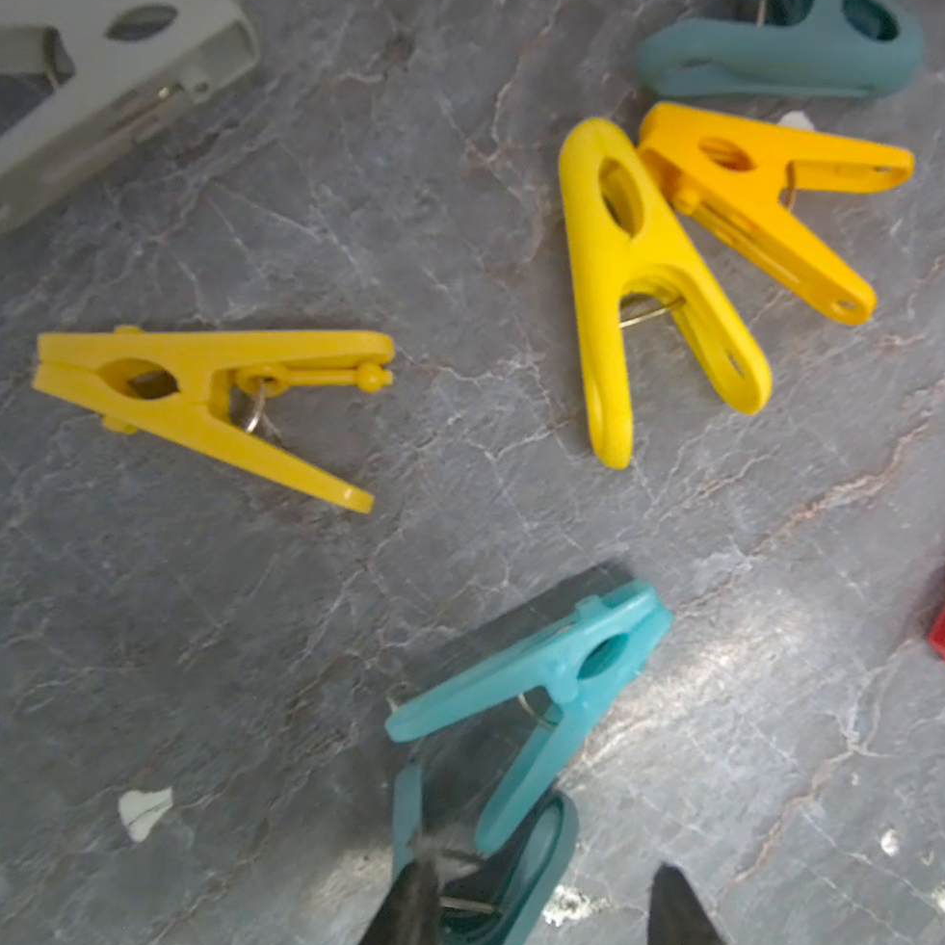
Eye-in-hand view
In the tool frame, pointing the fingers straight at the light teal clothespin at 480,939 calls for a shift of 1.1 cm left and 3.3 cm down.
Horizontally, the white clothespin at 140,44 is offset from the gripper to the left.
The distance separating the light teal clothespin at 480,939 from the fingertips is 3.7 cm.
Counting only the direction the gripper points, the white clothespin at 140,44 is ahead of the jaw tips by 6.0 cm.
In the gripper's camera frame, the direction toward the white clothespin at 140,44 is up.
